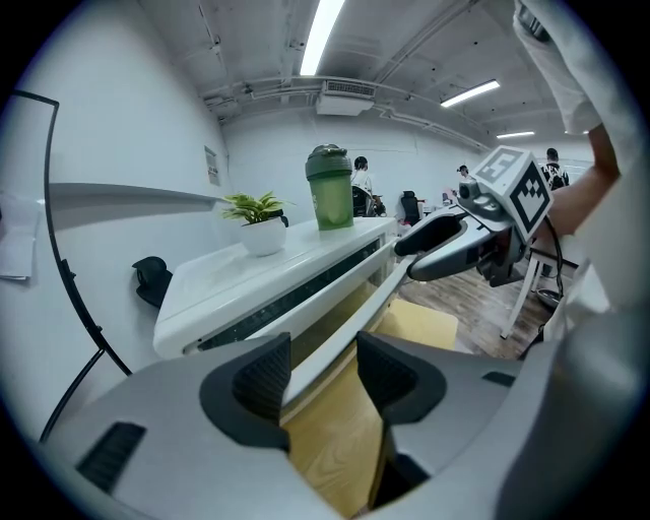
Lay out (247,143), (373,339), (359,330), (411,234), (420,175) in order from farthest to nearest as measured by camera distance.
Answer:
(420,175) → (247,143) → (411,234) → (359,330) → (373,339)

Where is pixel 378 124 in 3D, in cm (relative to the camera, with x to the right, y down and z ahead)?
(126.8, -307.6, 279.6)

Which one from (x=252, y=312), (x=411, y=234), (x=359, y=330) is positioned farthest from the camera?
(x=411, y=234)

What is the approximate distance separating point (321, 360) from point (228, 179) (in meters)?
3.30

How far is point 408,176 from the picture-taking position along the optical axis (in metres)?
3.32

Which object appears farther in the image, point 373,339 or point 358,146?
point 358,146

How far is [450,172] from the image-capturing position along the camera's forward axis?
3.56 meters

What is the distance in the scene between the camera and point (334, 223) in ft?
0.91

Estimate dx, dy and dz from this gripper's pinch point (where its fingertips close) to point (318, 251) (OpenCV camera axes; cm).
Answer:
(-1.5, -5.9, 7.6)

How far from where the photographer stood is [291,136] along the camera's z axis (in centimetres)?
253.6

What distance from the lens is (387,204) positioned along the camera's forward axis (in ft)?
11.16

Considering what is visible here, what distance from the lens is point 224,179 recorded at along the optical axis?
89.34 inches

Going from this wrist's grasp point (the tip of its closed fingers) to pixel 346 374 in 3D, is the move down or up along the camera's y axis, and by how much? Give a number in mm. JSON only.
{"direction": "down", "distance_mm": 192}

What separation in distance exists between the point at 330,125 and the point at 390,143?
1498mm

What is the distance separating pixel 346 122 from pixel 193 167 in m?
3.06

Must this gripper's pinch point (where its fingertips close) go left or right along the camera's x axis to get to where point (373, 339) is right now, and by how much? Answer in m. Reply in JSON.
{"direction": "right", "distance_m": 0.021}

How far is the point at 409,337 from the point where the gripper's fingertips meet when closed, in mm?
328

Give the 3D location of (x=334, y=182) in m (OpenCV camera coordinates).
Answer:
(0.018, -0.126, 0.245)

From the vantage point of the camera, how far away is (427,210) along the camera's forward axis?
3.36 metres

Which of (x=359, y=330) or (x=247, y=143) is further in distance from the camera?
(x=247, y=143)

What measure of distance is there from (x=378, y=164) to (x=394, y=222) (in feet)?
11.82

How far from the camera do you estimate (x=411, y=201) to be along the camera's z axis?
321.8cm

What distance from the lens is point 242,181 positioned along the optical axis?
2578 millimetres

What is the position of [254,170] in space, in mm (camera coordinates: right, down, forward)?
(-1337, -1659, 2572)

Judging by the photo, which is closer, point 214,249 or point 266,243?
point 266,243

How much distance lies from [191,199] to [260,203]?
6.686 ft

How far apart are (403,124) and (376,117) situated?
826mm
